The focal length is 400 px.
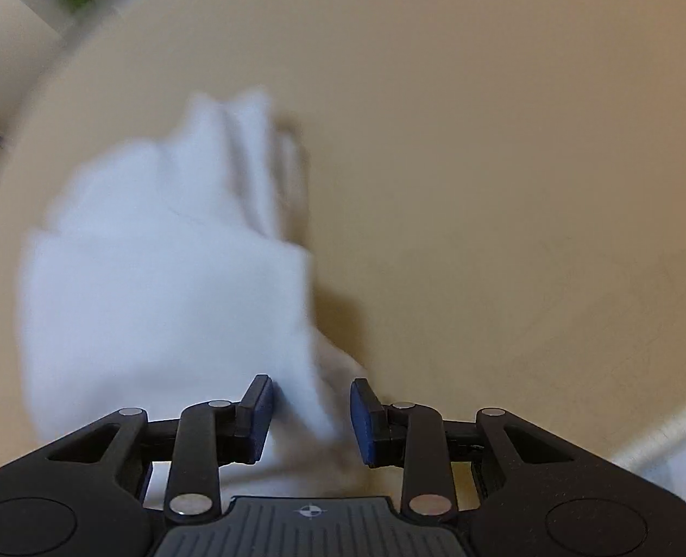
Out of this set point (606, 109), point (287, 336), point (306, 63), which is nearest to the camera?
point (287, 336)

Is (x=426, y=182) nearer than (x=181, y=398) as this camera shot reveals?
No

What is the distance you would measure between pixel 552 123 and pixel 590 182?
0.04 meters

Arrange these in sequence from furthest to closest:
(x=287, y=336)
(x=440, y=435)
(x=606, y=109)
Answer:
(x=606, y=109) > (x=287, y=336) > (x=440, y=435)

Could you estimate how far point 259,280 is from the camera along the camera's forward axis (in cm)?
16.0

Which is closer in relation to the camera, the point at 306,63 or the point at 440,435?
the point at 440,435

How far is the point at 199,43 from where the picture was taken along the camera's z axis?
44.3cm

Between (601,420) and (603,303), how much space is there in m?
0.05

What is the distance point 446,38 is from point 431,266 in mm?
192

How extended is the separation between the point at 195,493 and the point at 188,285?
0.12 meters

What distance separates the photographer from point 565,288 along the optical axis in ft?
0.53

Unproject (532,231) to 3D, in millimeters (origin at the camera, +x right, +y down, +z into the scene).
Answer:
(91, -23, 179)

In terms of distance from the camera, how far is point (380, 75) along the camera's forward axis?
26.9 centimetres

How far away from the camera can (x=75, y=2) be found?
4.652ft

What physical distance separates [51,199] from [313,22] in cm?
39.8

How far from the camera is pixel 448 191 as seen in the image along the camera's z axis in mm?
206

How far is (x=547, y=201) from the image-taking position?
0.18 metres

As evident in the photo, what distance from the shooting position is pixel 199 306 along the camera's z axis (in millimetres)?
161

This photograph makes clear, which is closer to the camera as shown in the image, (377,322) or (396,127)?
(377,322)

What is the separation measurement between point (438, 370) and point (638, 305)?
0.320 feet

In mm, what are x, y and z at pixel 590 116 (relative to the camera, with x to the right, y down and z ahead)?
(144, -93, 190)

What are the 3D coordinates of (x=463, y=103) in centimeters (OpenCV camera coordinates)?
(7.6, -10.8, 22.8)

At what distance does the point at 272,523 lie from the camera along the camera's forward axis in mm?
53
